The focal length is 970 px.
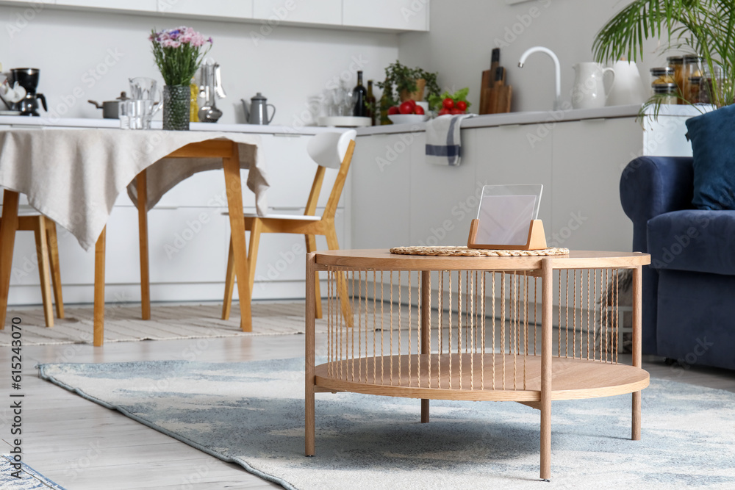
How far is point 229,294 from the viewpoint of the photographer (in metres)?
4.35

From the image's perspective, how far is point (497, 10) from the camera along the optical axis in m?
5.30

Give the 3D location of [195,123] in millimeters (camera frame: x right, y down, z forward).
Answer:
(-911, -644, 5141)

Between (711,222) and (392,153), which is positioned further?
(392,153)

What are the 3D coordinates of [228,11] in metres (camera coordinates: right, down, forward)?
(-0.78, -1.31, 5.43)

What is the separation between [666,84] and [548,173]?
2.13ft

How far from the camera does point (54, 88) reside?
210 inches

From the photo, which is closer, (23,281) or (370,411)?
(370,411)

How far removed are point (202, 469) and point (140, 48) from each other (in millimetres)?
4150

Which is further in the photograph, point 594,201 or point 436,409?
point 594,201

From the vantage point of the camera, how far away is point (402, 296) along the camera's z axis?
529 cm

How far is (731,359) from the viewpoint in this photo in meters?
2.87

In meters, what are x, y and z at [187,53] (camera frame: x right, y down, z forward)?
(-0.75, -0.80, 4.05)

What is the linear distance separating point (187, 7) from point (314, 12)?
74 centimetres

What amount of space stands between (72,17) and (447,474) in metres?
4.38

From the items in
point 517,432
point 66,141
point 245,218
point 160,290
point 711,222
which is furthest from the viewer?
point 160,290

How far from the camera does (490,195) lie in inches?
81.4

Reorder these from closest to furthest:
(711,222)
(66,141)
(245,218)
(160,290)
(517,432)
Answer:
(517,432), (711,222), (66,141), (245,218), (160,290)

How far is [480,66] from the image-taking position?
545 cm

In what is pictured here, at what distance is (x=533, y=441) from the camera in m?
2.07

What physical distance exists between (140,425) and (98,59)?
3.67 meters

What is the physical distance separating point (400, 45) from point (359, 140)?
0.92 m

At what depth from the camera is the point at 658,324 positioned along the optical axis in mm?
3111
